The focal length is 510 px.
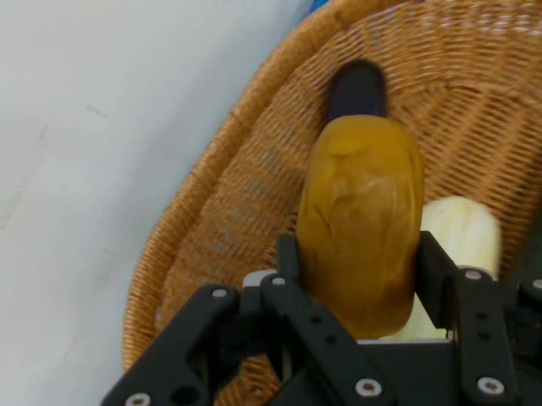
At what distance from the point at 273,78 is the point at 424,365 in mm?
263

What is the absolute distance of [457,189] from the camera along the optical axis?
1.116 ft

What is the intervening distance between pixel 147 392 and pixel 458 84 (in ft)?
1.056

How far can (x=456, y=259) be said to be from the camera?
276 millimetres

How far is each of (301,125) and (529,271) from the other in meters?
0.176

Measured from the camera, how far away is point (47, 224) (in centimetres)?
34.5

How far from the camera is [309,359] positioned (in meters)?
0.107

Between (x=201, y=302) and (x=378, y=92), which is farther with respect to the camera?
(x=378, y=92)

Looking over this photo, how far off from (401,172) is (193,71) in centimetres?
23.9

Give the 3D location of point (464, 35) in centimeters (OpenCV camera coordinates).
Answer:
(12.9, -11.3, 34.7)

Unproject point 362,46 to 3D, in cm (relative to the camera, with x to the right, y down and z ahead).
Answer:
(6.3, -10.8, 35.8)

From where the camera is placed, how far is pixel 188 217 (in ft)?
1.086

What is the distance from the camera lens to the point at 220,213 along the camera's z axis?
1.148ft

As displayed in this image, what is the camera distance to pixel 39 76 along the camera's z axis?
12.20 inches

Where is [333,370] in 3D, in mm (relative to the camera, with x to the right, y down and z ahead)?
(12, 32, 98)

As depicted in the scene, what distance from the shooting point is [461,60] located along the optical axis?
353mm

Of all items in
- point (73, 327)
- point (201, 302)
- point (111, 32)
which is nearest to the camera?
point (201, 302)

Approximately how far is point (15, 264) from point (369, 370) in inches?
12.07

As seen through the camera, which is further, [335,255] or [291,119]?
[291,119]

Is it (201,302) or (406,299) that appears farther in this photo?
(406,299)

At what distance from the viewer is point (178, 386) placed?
0.102 metres

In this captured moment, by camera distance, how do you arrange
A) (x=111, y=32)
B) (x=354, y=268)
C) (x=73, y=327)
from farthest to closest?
1. (x=73, y=327)
2. (x=111, y=32)
3. (x=354, y=268)

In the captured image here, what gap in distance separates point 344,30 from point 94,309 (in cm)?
27.0
